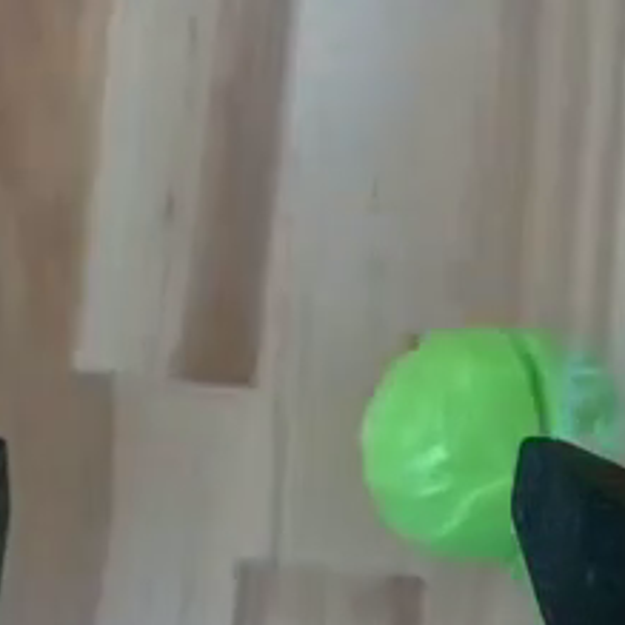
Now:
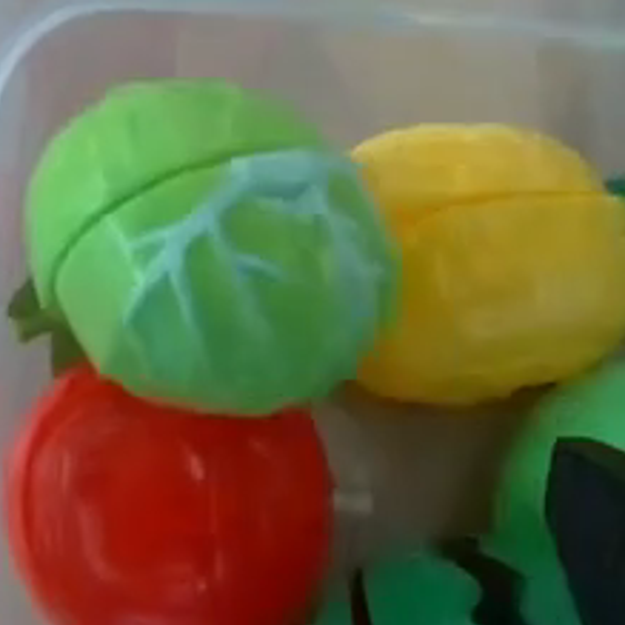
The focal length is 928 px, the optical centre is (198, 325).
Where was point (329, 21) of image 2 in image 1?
out of view
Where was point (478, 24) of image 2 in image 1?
out of view
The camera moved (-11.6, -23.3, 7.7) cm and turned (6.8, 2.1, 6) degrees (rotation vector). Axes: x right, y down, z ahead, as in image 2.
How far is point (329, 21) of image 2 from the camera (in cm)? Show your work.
In image 1: out of view, so can't triangulate
Depth: about 20.0 cm
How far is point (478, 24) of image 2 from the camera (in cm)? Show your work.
In image 1: out of view, so can't triangulate
Depth: about 19.9 cm
